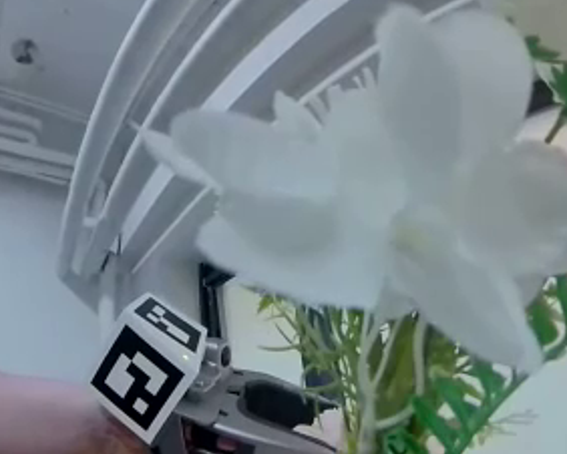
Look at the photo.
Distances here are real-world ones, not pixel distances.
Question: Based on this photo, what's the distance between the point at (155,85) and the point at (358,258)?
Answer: 259.2cm

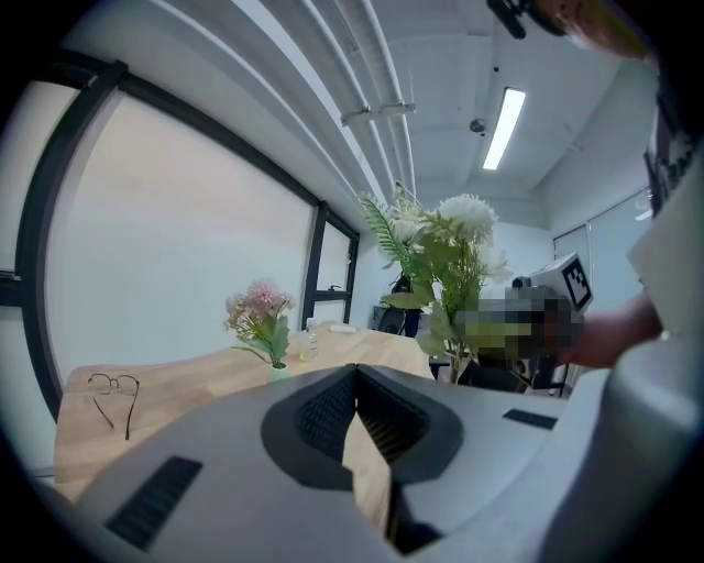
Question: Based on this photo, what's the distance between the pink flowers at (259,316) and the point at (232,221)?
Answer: 84.1cm

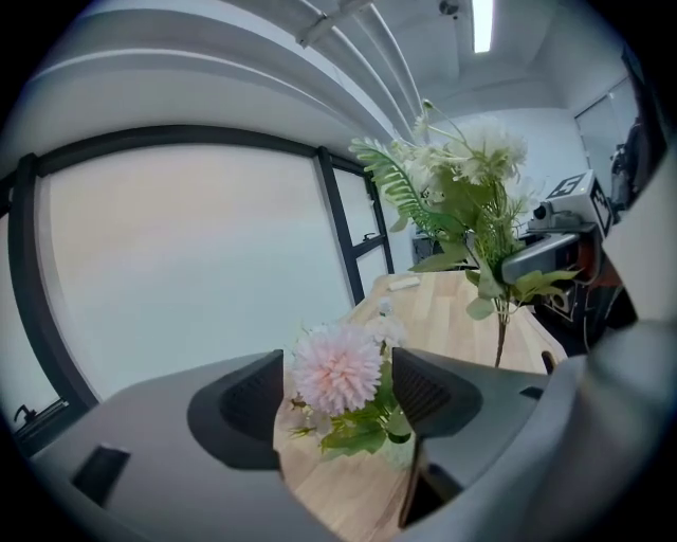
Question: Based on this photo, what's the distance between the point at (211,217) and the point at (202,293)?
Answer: 33.5cm

